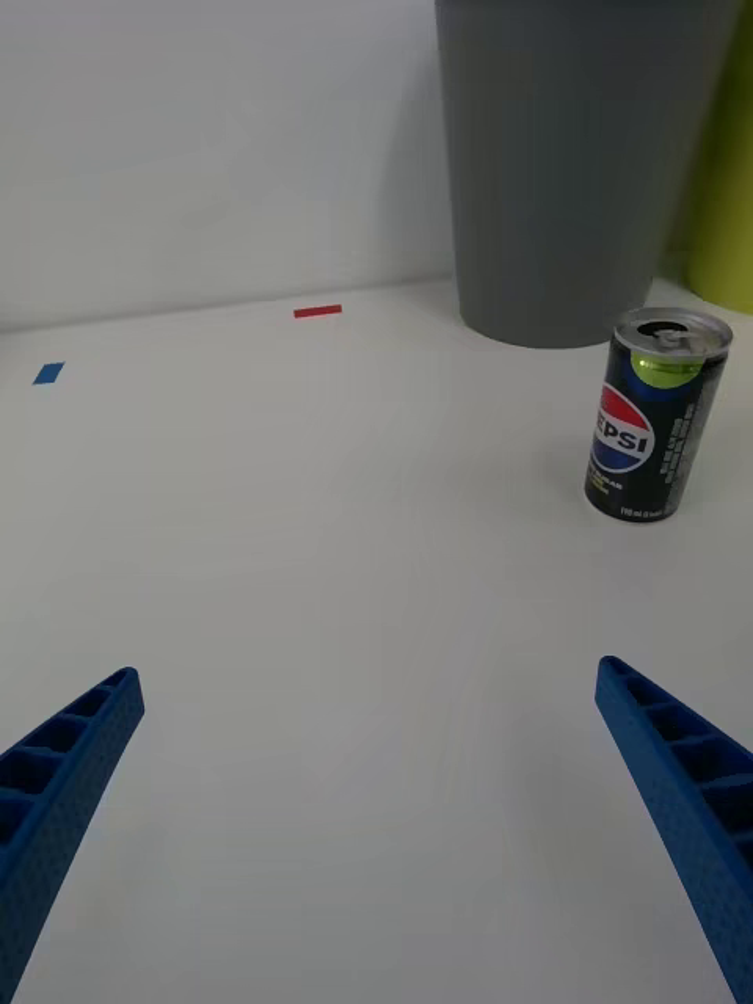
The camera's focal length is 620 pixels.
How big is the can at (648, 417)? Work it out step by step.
Real span ~ 11.1 cm
Edge pixels: (620, 517), (680, 309)
Apparent span = sqrt((680 - 620)**2 + (517 - 309)**2) = 216 px
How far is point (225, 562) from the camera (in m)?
0.337
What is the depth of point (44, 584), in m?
0.334
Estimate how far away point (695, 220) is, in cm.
53.3
